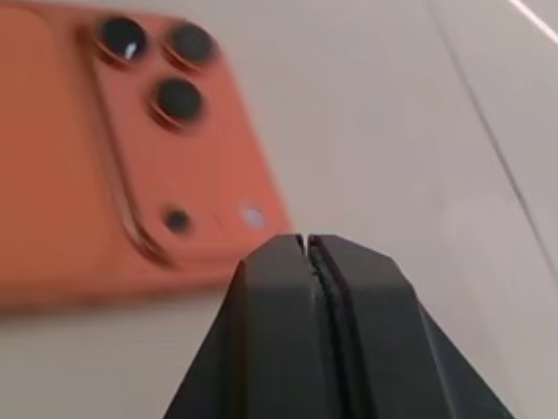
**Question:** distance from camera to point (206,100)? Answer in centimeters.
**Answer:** 20.3

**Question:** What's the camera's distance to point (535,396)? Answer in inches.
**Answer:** 9.0

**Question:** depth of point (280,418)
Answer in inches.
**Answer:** 2.5

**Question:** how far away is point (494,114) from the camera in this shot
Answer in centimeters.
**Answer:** 30.0

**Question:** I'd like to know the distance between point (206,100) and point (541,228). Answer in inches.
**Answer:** 5.4

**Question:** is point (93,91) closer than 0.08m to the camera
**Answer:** No.

